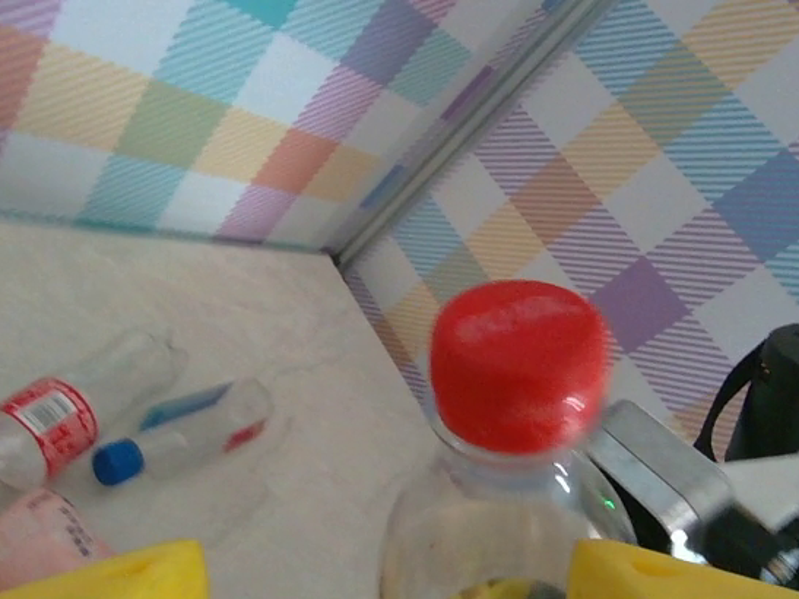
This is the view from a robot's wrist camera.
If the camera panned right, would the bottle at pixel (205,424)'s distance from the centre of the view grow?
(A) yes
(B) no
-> A
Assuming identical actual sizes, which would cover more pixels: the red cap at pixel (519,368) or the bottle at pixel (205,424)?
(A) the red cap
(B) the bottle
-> A
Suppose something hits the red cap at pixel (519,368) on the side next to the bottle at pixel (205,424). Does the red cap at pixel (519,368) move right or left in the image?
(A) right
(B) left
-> A
